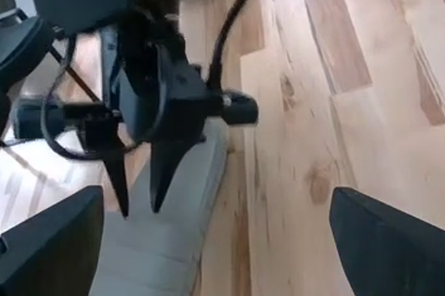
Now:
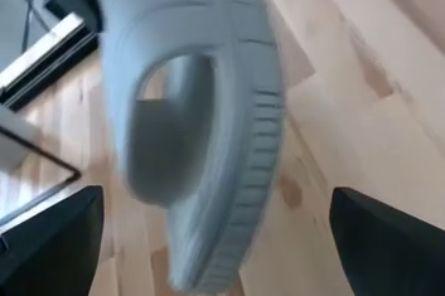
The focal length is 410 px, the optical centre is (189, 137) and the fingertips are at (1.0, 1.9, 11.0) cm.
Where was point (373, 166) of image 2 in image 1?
[409, 187]
